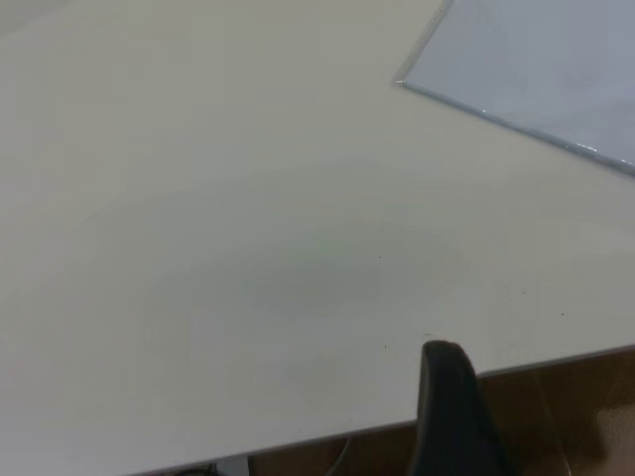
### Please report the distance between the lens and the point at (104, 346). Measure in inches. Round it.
20 in

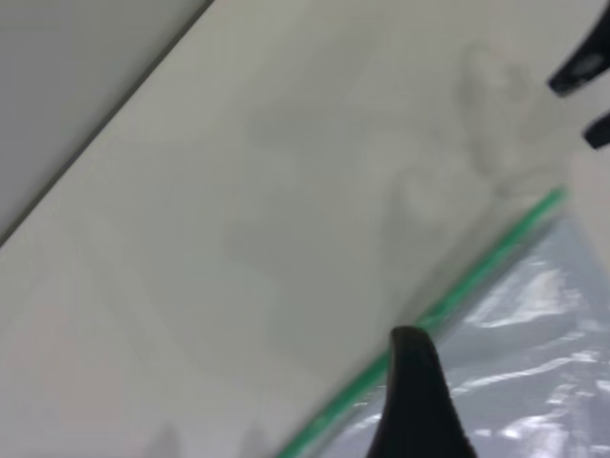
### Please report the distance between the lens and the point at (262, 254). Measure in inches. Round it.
15 in

